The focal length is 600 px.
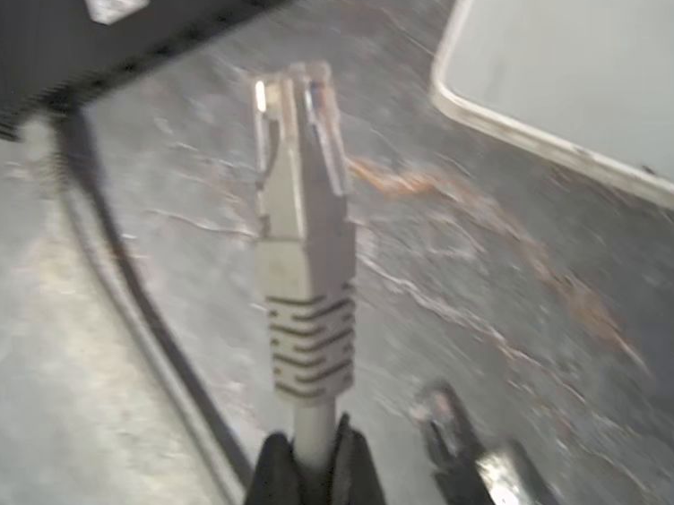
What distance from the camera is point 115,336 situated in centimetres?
24.2

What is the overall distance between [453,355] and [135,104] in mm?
156

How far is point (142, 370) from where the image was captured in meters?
0.24

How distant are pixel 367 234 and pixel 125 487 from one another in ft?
0.41

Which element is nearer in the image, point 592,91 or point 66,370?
point 592,91

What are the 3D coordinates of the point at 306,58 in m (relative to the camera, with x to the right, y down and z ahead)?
(-0.012, -0.075, 0.239)

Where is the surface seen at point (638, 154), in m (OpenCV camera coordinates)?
(0.100, -0.032, 0.205)

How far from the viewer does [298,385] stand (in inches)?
3.48

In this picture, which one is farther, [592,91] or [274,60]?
[274,60]

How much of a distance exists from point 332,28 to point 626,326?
0.15 m

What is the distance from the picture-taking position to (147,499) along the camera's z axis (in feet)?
0.78

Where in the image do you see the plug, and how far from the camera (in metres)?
(304, 182), 0.081 metres

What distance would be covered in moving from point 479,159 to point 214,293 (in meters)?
0.11

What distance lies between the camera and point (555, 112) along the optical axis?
8.18 inches

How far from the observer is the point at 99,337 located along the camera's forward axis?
242 millimetres

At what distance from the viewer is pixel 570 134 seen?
207 millimetres

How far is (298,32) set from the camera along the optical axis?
239 mm
